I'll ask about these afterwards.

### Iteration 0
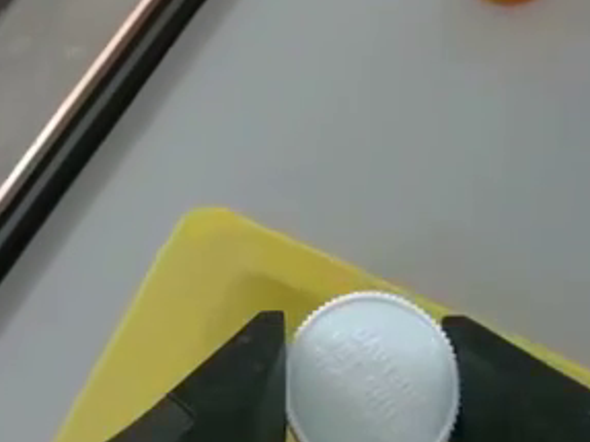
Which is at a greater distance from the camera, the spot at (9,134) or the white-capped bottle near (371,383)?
spot at (9,134)
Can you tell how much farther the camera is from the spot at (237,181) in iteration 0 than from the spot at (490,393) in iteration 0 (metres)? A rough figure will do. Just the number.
0.28

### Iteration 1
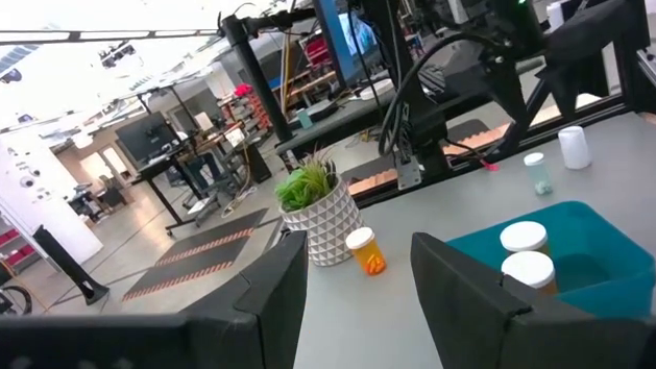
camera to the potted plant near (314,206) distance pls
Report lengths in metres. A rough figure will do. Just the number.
0.56
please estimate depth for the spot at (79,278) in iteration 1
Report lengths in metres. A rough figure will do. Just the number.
3.40
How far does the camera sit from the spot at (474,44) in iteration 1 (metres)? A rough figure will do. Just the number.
0.35
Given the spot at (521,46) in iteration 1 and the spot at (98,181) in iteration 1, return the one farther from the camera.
spot at (98,181) in iteration 1
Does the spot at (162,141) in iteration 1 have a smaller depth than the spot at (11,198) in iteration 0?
No
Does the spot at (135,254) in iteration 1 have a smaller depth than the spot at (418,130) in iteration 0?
No
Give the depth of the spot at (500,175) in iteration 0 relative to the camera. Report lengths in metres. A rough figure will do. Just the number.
0.33
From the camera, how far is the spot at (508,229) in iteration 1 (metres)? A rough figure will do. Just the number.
0.37
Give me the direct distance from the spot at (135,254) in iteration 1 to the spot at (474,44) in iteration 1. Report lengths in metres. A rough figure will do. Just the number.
4.68
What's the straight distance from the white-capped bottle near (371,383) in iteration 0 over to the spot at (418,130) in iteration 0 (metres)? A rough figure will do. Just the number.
0.27
